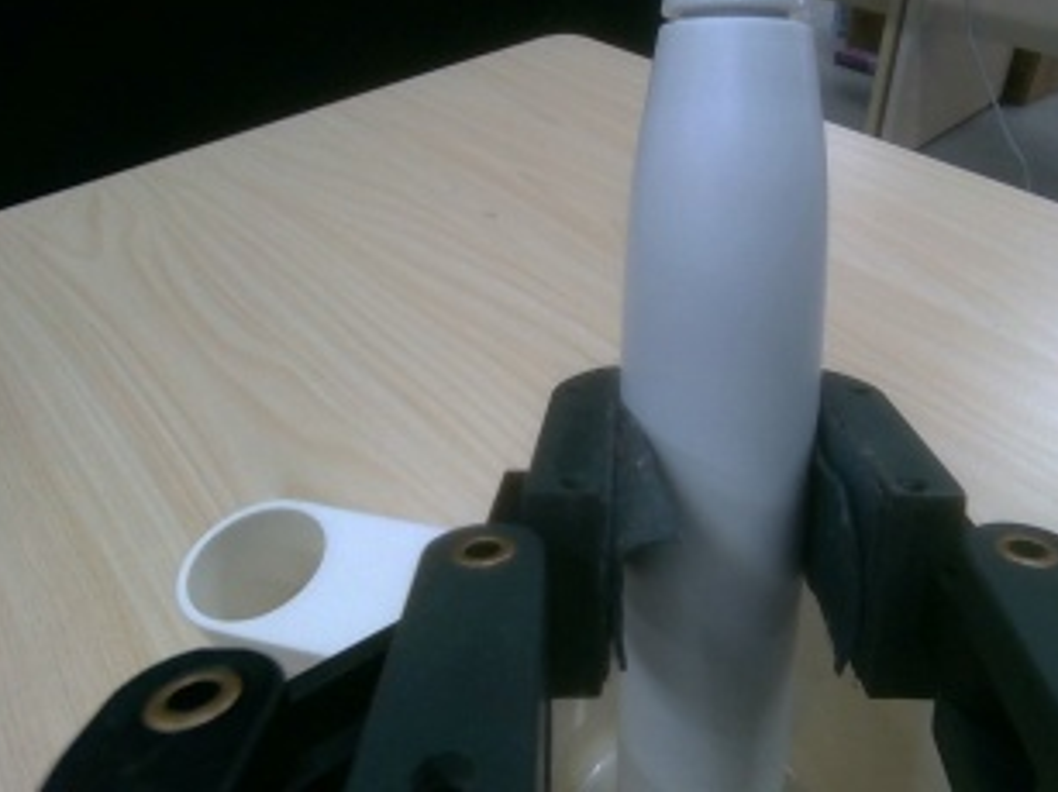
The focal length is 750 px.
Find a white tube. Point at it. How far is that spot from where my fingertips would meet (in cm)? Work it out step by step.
Where the fingertips would meet: at (698, 436), depth ≈ 11.2 cm
White tube: at (725, 256), depth ≈ 8.3 cm
Forward = object depth − fingertip depth = 8.3 − 11.2 = -2.9 cm
Right of the fingertips ≈ 0.1 cm
Down from the fingertips ≈ -2.2 cm
Total distance = √(forward² + right² + down²) = √((-2.9)² + 0.1² + (-2.2)²) = 3.6 cm
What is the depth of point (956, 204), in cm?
37.1
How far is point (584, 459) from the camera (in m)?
0.079
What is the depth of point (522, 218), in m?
0.366
